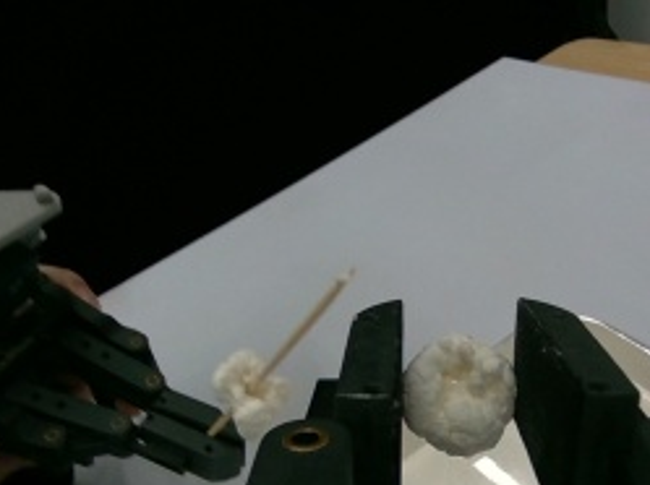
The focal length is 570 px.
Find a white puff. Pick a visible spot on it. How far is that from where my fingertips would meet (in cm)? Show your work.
Where the fingertips would meet: pixel (455, 353), depth: about 11.2 cm
White puff: pixel (460, 382), depth: about 8.6 cm
Ahead = object depth - fingertip depth = 8.6 - 11.2 = -2.6 cm
Right of the fingertips: about -0.1 cm
Down from the fingertips: about 0.2 cm
Total distance = sqrt(ahead^2 + right^2 + down^2) = sqrt((-2.6)^2 + (-0.1)^2 + 0.2^2) = 2.6 cm
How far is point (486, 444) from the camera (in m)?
0.086
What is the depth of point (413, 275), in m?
0.373
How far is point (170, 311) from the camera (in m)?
0.442
